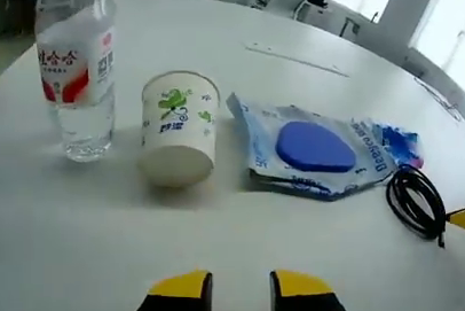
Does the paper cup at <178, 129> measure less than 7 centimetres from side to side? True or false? True
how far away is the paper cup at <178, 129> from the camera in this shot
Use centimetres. 15.8 centimetres
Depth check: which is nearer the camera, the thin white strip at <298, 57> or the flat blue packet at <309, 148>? The flat blue packet
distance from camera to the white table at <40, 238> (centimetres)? 12.4 centimetres
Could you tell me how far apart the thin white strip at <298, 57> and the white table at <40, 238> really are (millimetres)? 566 millimetres
